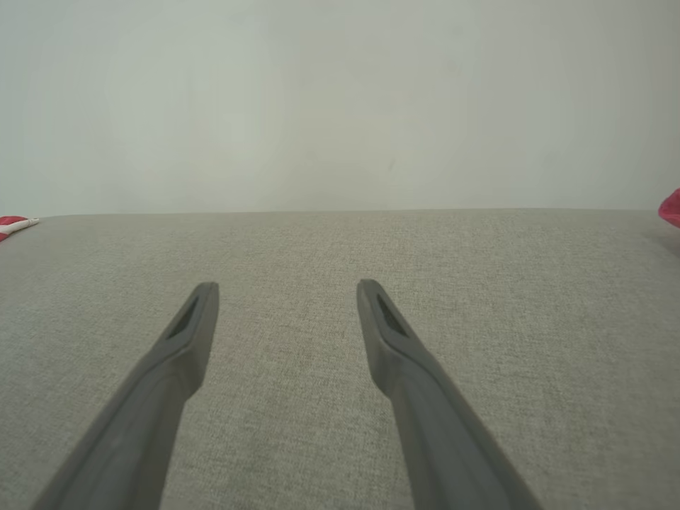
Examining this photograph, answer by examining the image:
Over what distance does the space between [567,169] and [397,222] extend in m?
0.25

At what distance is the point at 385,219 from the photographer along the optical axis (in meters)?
0.31

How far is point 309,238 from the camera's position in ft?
0.93

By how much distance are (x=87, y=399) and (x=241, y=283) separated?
10.8 cm

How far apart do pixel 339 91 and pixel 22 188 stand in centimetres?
66.5

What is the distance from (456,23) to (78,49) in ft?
1.68

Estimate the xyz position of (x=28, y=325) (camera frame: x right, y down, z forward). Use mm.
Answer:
(-209, 46, 205)

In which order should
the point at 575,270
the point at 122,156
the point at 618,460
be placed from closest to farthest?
the point at 618,460
the point at 575,270
the point at 122,156

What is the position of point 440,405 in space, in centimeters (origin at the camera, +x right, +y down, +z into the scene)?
(2.0, 3.0, 7.0)

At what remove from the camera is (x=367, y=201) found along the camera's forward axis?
49.2cm

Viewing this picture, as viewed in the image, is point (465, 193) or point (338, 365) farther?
point (465, 193)

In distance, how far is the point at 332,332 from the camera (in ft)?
0.59

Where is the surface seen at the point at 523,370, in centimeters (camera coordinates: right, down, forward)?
(7.7, 4.9, 15.1)

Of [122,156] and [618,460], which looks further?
[122,156]

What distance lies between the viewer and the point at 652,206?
0.42m

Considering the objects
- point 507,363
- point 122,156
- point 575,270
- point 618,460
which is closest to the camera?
point 618,460

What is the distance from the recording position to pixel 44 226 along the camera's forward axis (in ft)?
1.36

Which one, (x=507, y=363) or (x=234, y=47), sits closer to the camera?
(x=507, y=363)

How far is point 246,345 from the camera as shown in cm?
17.5

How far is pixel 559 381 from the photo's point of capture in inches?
5.72

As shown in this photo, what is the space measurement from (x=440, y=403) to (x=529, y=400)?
9.1 centimetres

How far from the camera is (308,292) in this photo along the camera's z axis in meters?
0.21

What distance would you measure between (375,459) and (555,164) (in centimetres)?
41.8
